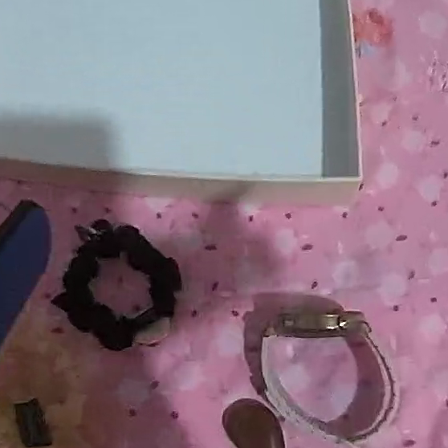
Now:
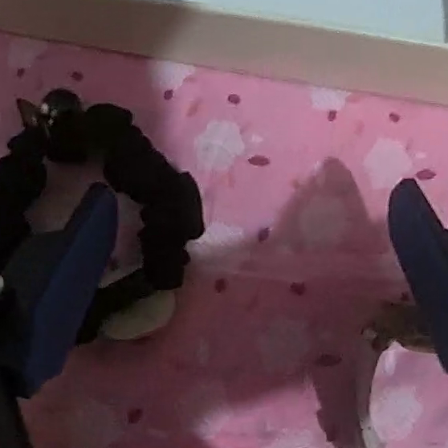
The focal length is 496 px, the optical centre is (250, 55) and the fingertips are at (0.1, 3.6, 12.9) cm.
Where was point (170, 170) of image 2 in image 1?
[162, 257]
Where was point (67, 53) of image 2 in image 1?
[99, 197]
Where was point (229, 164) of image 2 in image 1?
[194, 250]
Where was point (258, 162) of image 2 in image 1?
[210, 248]
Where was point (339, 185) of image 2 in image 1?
[256, 256]
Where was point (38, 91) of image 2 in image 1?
[86, 220]
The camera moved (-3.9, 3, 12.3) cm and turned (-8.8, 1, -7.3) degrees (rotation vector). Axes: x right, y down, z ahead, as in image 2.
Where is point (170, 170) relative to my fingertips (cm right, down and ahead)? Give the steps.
Same point in image 1: (162, 257)
Lens distortion: too large to triangulate
Estimated depth ~ 12.8 cm
Right of the camera = (x - centre x) * depth / focal length = (170 - 250) * 12.8 / 496 = -2.1 cm
Down from the camera = (y - centre y) * depth / focal length = (170 - 55) * 12.8 / 496 = 3.0 cm
Offset = (right, down, depth) - fingertips = (-2.1, 3.0, 12.8) - (0.1, 3.6, 12.9) = (-2.2, -0.6, -0.1) cm
Would the fingertips close on that exact spot? maybe
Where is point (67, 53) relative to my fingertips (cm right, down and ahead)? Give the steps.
Same point in image 1: (99, 197)
Lens distortion: too large to triangulate
Estimated depth ~ 16.2 cm
Right of the camera ~ -6.3 cm
Down from the camera ~ -0.1 cm
Offset = (right, down, depth) - fingertips = (-6.3, -0.1, 16.2) - (0.1, 3.6, 12.9) = (-6.4, -3.7, 3.3) cm
Would the fingertips close on that exact spot? no
